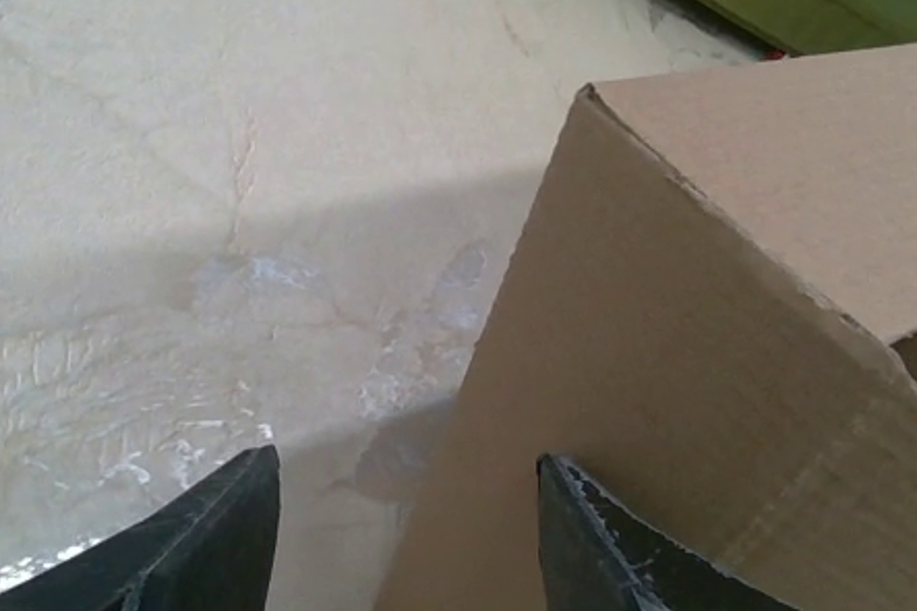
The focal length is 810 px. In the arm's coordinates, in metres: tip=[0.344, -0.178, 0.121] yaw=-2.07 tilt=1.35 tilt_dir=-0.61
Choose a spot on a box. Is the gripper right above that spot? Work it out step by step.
Box: at (781, 264)
Going straight down, the gripper lands at: (251, 579)
Gap right in the picture ≈ 0.022 m
Gap up in the picture ≈ 0.011 m
Picture right, in the arm's axes = (cos(yaw), sin(yaw)) = (cos(-2.07), sin(-2.07)) = (-0.479, -0.878)
Picture up, in the arm's axes = (-sin(yaw), cos(yaw)) = (0.878, -0.479)
Move = gap right · picture right + gap up · picture up = 0.022 · (-0.479, -0.878) + 0.011 · (0.878, -0.479) = (-0.001, -0.025) m
Goal = tip + move = (0.344, -0.178) + (-0.001, -0.025) = (0.343, -0.203) m
Distance to move = √((-0.001)² + (-0.025)²) = 0.025 m
Lined up (within 0.02 m)? 0.025 ≥ 0.02, so no
